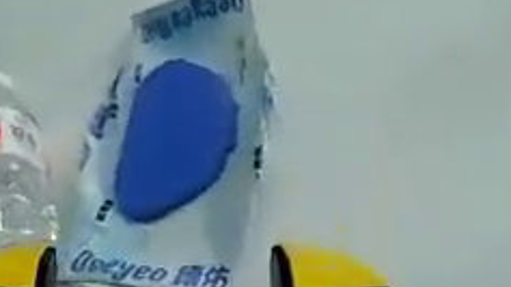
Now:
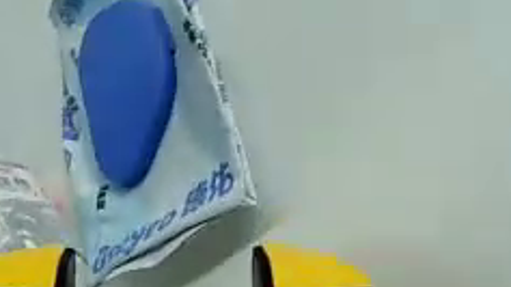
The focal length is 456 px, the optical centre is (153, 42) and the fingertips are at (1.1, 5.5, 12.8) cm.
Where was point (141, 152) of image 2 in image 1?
[156, 204]
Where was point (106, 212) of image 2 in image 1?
[103, 225]
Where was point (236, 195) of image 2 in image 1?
out of view
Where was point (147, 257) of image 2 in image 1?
out of view
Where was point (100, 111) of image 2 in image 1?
[138, 143]
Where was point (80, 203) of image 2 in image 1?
[80, 199]
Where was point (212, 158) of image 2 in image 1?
[215, 255]
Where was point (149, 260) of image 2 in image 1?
out of view
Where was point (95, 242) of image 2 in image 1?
[82, 241]
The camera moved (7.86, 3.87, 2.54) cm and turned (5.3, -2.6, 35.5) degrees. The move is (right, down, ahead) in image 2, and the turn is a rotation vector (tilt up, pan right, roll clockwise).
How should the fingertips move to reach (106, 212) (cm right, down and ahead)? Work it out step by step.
In image 1: (103, 225)
Lens distortion: large, but it has little effect on this depth
Without the rotation = (103, 225) rotated by (-5.3, 2.6, -35.5) degrees = (254, 262)
Disparity in x = 254 − 106 = 148 px
Pixels from centre = 254 − 153 = 101 px
Depth = (focal length × move right − pixels from centre × move ahead) / disparity = (456 × 7.86 − 101 × 2.54) / 148 = (3584.16 − 256.54) / 148 = 3327.62 / 148 = 22.5 cm
Right of the camera ≈ -2.4 cm
Down from the camera ≈ 8.8 cm
Offset = (right, down, depth) − fingertips = (-2.4, 8.8, 22.5) − (1.1, 5.5, 12.8) = (-3.5, 3.3, 9.7) cm
Between the fingers? no
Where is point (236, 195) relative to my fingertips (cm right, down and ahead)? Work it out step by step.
In image 1: out of view, so can't triangulate
Estimated depth ≈ 14.8 cm
Right of the camera ≈ 2.8 cm
Down from the camera ≈ 5.2 cm
Offset = (right, down, depth) − fingertips = (2.8, 5.2, 14.8) − (1.1, 5.5, 12.8) = (1.7, -0.3, 2.0) cm
Between the fingers? no
